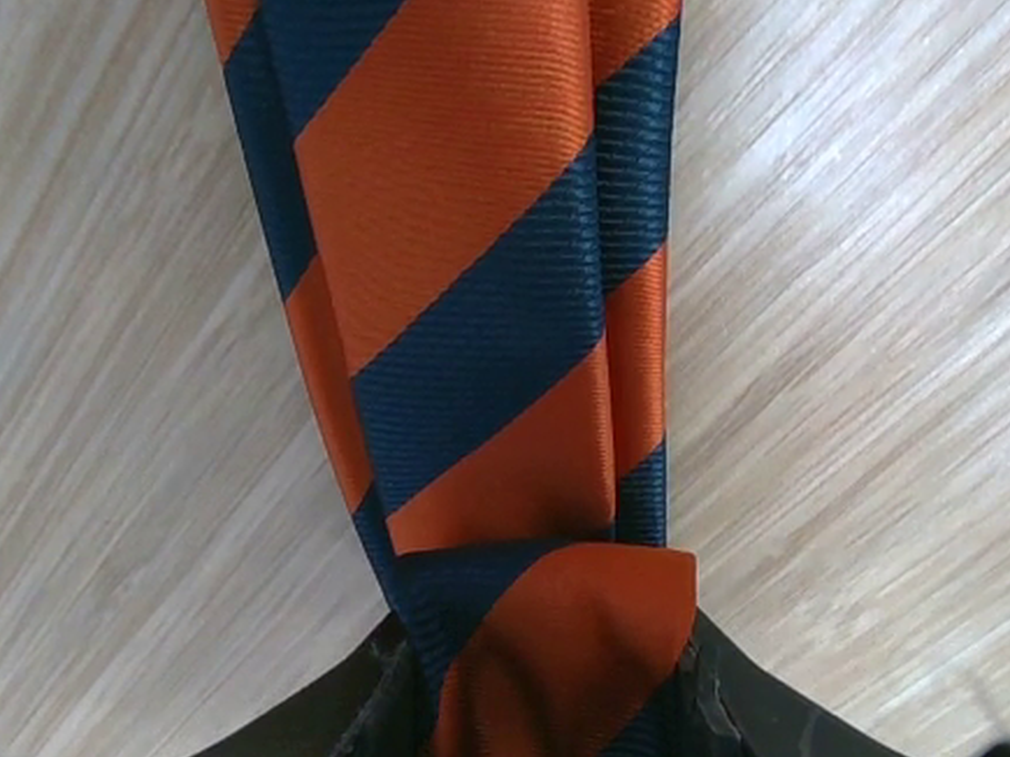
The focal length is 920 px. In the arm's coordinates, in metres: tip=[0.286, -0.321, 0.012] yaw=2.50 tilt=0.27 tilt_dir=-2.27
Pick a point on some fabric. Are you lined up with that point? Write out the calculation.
Fabric: at (446, 66)
Going straight down, the gripper lands at: (550, 571)
Offset right in the picture ≈ -0.011 m
Offset up in the picture ≈ 0.078 m
Picture right, in the arm's axes = (cos(yaw), sin(yaw)) = (cos(2.50), sin(2.50)) = (-0.801, 0.598)
Picture up, in the arm's axes = (-sin(yaw), cos(yaw)) = (-0.598, -0.801)
Move = offset right · picture right + offset up · picture up = -0.011 · (-0.801, 0.598) + 0.078 · (-0.598, -0.801) = (-0.038, -0.069) m
Target = tip + move = (0.286, -0.321) + (-0.038, -0.069) = (0.248, -0.390) m
Distance to move = √((-0.038)² + (-0.069)²) = 0.079 m
Lined up (within 0.02 m)? 0.079 ≥ 0.02, so no
